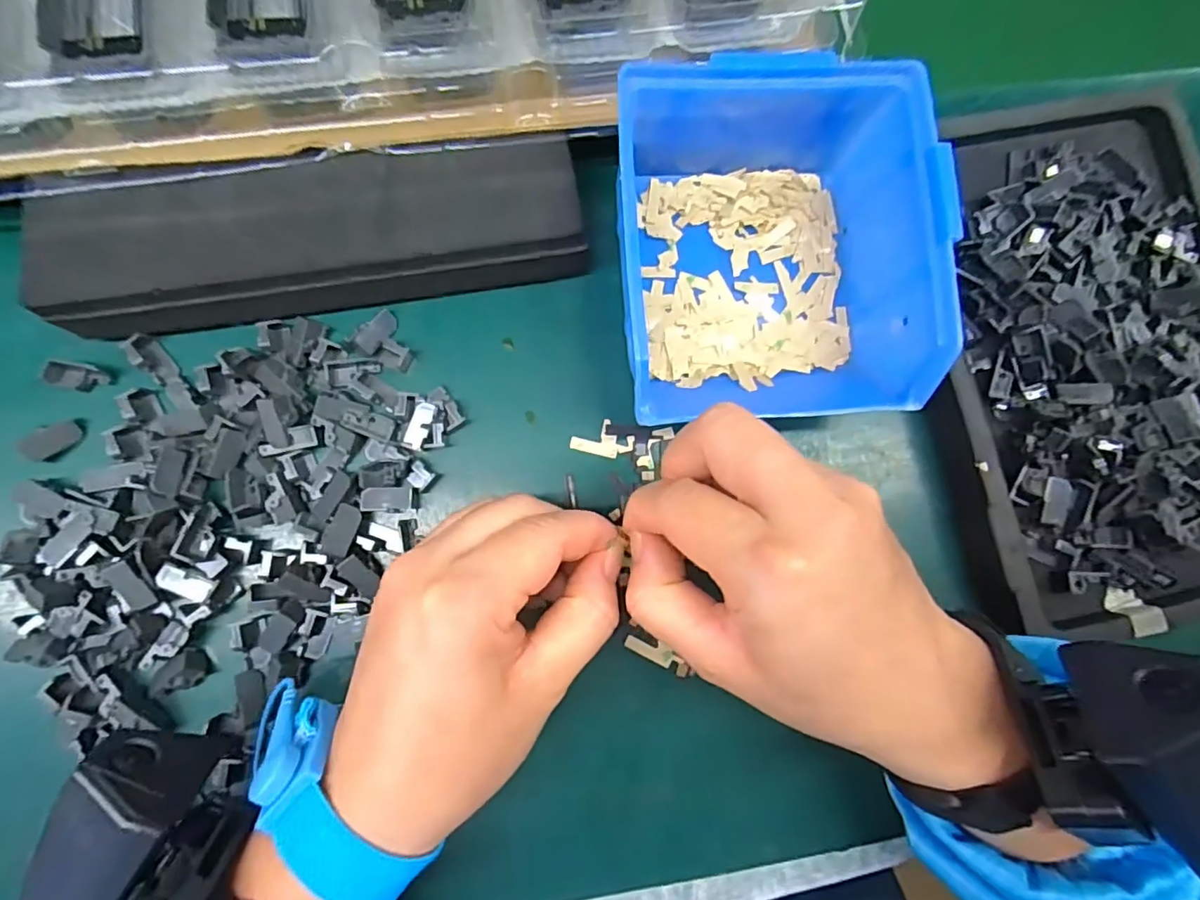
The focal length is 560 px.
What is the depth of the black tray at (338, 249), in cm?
23.6
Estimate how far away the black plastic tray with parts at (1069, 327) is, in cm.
25.8
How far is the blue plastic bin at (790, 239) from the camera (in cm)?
23.6
